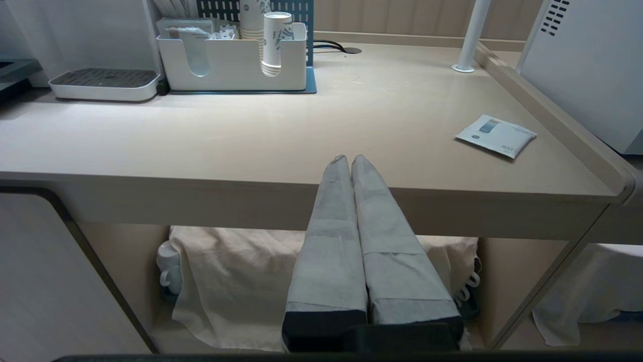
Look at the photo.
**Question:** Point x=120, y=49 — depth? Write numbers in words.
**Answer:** sixty-six centimetres

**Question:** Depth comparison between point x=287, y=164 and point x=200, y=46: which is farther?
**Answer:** point x=200, y=46

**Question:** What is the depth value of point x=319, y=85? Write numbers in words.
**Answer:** seventy-two centimetres

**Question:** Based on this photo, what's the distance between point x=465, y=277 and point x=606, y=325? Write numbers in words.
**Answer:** forty-two centimetres

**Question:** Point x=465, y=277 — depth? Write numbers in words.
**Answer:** seventy-seven centimetres

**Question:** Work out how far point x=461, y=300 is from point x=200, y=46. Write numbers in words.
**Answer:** eighty-three centimetres

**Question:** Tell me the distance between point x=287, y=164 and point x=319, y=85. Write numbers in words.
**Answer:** thirty-one centimetres

